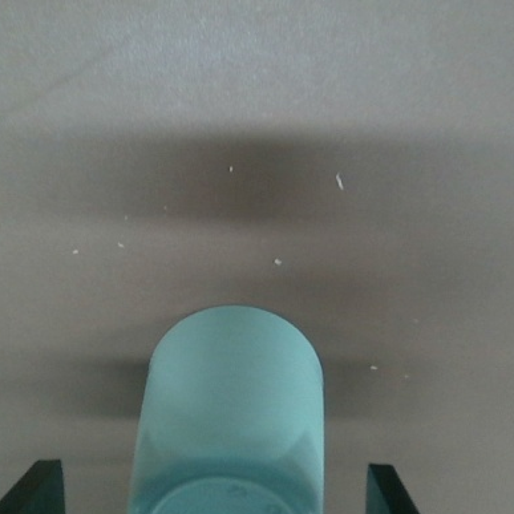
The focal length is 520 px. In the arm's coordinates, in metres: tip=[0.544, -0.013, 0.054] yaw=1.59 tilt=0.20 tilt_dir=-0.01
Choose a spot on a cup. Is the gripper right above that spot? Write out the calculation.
Cup: at (231, 461)
Spot straight below the gripper: (220, 476)
Error right in the image ≈ 0.004 m
Error up in the image ≈ 0.021 m
Image right, in the arm's axes = (cos(yaw), sin(yaw)) = (cos(1.59), sin(1.59)) = (-0.019, 1.000)
Image up, in the arm's axes = (-sin(yaw), cos(yaw)) = (-1.000, -0.019)
Move = error right × image right + error up × image up = 0.004 × (-0.019, 1.000) + 0.021 × (-1.000, -0.019) = (-0.021, 0.004) m
New position = tip + move = (0.544, -0.013) + (-0.021, 0.004) = (0.523, -0.009) m
Length of the move = √((-0.021)² + 0.004²) = 0.021 m
Lined up (within 0.02 m)? 0.021 ≥ 0.02, so no
